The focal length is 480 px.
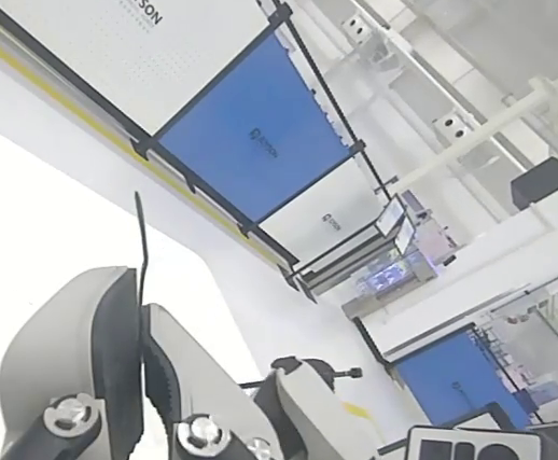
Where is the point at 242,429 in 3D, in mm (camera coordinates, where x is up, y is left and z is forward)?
(-39, 7, 92)

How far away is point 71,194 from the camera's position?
0.498 metres

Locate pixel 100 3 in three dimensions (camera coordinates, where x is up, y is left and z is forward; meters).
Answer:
(0.859, 0.686, 1.803)

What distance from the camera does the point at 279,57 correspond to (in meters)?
2.322

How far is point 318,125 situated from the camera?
2.718 meters

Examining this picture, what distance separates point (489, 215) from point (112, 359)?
4298mm

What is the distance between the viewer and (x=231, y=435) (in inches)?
3.33

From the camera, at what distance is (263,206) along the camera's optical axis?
3.026m

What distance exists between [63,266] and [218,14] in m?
1.876

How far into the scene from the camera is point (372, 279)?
150.48 inches

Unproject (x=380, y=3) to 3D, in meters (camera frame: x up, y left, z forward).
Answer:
(1.903, -0.742, 4.827)

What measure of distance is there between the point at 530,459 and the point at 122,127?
86.84 inches

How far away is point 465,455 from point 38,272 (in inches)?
12.60

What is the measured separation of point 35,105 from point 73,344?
6.369 feet

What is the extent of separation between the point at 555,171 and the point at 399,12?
2067 mm

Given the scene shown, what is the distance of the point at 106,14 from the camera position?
1.842 meters

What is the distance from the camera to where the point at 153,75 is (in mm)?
2109

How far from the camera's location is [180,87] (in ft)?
7.253
